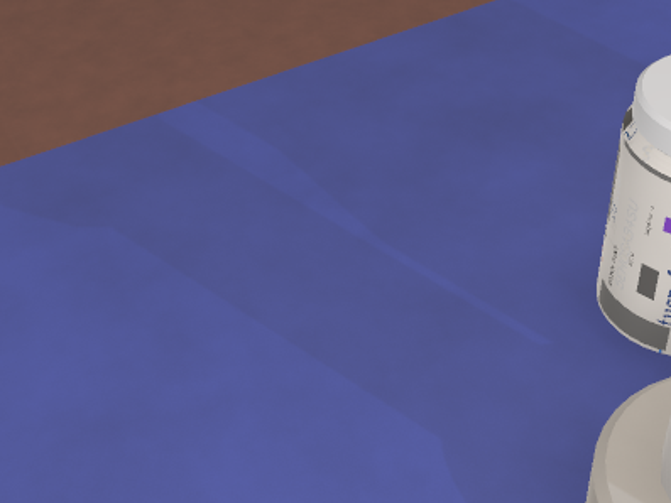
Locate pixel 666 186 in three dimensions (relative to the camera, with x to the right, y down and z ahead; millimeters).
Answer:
(127, -25, 436)

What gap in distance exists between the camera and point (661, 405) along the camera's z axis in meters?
0.432

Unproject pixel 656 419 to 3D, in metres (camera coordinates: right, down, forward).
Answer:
(0.120, 0.062, 0.427)

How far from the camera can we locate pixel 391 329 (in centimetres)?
51.3

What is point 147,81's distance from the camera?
2285 mm

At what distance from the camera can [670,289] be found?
18.33 inches

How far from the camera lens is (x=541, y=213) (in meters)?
0.569

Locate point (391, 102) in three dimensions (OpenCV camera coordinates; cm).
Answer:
(3.2, -8.5, 64.6)

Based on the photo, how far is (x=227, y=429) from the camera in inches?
18.68

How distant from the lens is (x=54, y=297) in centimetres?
53.6

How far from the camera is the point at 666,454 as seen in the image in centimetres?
39.8

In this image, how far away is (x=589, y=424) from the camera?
1.543 ft
